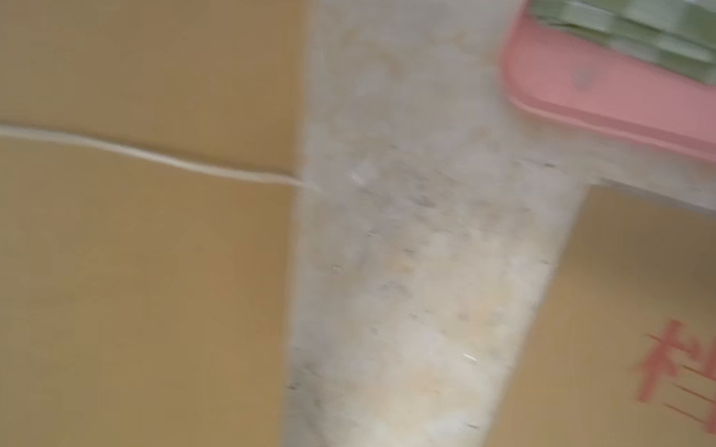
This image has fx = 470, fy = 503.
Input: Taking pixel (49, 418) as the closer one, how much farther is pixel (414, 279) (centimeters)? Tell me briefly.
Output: Depth difference is 13.4 centimetres.
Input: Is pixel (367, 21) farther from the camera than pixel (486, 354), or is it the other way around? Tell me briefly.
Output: Pixel (367, 21), by depth.
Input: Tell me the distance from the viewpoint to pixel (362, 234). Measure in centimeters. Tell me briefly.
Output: Around 29.9 centimetres.
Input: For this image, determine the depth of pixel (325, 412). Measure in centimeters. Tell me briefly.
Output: It's about 28.2 centimetres away.
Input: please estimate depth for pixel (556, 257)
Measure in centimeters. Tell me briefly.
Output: Roughly 24.9 centimetres.
